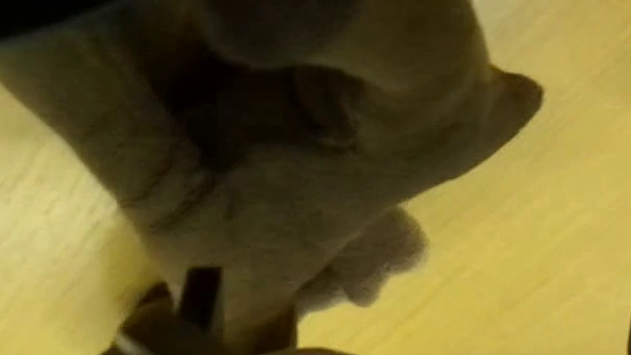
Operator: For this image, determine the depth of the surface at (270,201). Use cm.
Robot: The camera is 18.6 cm from the surface at (270,201).
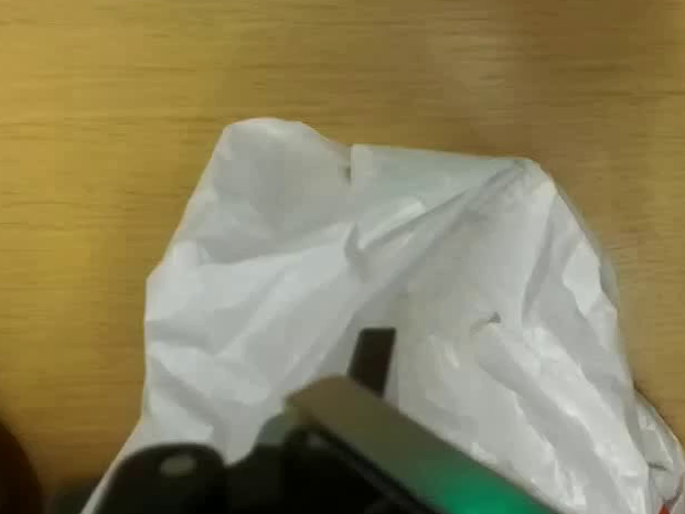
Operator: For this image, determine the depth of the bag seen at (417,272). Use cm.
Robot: The camera is 24.2 cm from the bag seen at (417,272).
